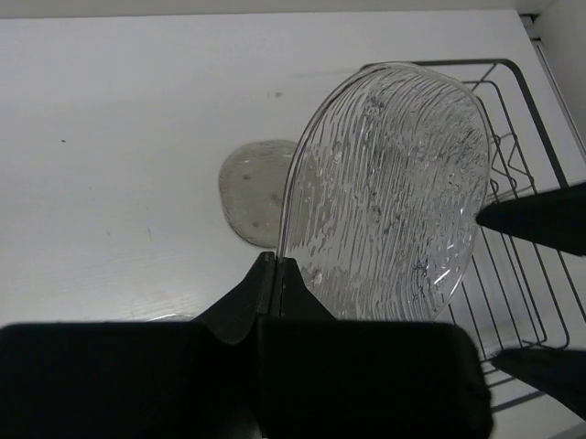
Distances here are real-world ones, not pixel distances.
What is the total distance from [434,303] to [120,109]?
0.441 m

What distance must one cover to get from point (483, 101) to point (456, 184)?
500 millimetres

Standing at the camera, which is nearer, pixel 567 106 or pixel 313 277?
pixel 313 277

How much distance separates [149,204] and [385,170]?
0.340 metres

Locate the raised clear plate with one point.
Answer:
(385, 192)

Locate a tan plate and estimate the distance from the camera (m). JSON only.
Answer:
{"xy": [255, 194], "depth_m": 0.474}

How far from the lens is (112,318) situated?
1.305 feet

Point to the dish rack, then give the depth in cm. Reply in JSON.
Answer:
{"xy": [513, 101], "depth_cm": 62.9}

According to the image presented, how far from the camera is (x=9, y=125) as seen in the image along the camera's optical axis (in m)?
0.424

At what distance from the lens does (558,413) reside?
494 mm

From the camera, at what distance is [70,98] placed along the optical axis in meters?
0.450

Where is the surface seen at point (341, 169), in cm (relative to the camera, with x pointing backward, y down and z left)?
(-16.0, -2.4, -2.1)

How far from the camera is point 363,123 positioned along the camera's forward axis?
15.8cm

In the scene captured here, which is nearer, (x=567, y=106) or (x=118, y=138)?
(x=118, y=138)

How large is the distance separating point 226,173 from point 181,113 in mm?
102

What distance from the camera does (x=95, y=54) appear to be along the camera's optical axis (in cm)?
47.2

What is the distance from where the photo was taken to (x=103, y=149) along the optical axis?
443 mm

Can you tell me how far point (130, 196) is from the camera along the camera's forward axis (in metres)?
0.436

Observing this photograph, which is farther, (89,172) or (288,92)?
(288,92)

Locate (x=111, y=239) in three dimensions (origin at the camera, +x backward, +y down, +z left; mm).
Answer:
(-419, 19, 213)
